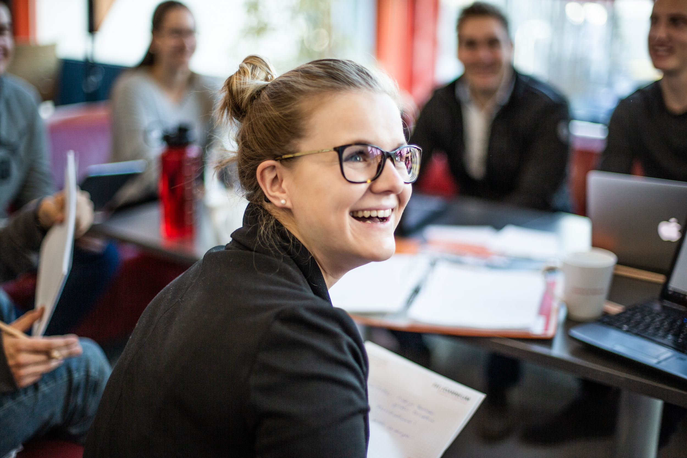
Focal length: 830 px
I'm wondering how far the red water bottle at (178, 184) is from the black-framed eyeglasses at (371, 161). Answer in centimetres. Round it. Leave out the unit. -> 70
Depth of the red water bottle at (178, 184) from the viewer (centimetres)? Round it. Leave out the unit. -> 157
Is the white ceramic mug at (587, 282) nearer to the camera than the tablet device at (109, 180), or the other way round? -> white ceramic mug
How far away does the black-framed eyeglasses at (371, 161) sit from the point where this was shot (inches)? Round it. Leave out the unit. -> 38
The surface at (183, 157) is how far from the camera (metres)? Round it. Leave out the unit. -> 1.55
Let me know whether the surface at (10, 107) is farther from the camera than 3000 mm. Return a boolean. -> false
